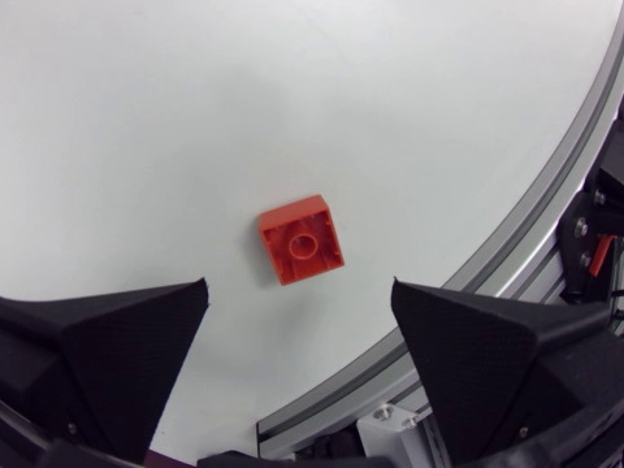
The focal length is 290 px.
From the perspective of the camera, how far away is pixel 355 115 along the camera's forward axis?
13.4cm

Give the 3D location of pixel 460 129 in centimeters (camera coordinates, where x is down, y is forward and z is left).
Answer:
(-5.7, 14.4, -8.5)

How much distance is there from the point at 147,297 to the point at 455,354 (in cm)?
8.3

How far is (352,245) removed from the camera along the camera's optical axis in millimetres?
162

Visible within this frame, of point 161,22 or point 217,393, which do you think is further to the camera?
point 217,393

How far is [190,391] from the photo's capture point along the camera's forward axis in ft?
0.649

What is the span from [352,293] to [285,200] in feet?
0.235

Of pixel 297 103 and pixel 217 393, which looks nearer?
pixel 297 103

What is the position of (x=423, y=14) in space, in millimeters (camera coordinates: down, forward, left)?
(-113, 115, -61)

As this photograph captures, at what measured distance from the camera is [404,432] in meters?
0.192

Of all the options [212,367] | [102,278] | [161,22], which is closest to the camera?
[161,22]

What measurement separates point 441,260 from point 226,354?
15.5 cm

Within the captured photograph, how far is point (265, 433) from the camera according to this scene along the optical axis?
0.690 feet

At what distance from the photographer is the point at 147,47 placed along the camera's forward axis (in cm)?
10.4

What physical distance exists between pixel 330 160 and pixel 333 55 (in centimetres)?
5.2

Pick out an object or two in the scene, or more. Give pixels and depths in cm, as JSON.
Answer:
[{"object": "red-orange brick", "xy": [302, 241], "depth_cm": 14.0}]

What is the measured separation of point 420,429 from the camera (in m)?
0.201

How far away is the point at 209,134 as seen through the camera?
0.127 meters
